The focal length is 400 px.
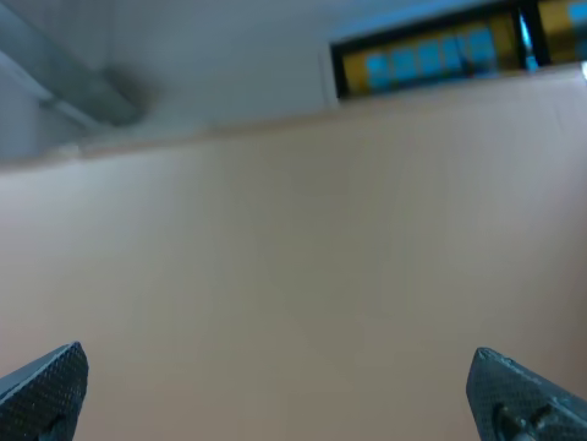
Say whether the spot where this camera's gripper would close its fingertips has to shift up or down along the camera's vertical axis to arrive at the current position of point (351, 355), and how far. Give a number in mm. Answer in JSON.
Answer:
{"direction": "down", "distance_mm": 177}

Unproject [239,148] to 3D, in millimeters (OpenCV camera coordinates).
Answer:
(-102, -134, 737)

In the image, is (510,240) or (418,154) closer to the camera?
(510,240)

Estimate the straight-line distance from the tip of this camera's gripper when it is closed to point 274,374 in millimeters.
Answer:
590

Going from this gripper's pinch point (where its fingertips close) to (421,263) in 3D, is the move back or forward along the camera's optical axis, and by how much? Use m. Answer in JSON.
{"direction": "forward", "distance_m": 0.537}

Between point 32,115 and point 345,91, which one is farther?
point 32,115

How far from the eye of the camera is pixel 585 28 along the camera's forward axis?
7.401 feet

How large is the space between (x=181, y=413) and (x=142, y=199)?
39.3 centimetres

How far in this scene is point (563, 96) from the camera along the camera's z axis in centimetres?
64.3

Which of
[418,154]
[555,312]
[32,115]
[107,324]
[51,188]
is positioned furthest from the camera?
[32,115]

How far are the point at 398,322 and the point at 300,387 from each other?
18.6cm

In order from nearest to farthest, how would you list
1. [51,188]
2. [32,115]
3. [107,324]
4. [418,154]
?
[418,154], [107,324], [51,188], [32,115]

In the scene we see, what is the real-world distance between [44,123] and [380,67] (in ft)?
8.26

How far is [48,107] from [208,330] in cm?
290.2

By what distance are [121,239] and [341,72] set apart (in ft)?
7.48

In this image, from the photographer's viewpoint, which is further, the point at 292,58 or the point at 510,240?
the point at 292,58

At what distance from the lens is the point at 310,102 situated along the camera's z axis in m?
2.62

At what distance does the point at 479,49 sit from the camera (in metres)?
2.89

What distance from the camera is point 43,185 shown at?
808 mm

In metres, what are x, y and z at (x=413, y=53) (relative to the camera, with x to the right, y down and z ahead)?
(0.895, -1.245, 2.977)

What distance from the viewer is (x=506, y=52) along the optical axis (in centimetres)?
283.0

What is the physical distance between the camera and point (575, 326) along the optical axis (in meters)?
0.58

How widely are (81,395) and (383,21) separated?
3078 mm

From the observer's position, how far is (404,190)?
661 mm

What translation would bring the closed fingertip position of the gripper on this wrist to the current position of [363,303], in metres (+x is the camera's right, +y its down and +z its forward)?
(0.115, 0.097, 0.542)

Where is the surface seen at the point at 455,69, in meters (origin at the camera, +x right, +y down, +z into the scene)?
(1.174, -1.098, 2.910)

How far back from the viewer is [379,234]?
65.4cm
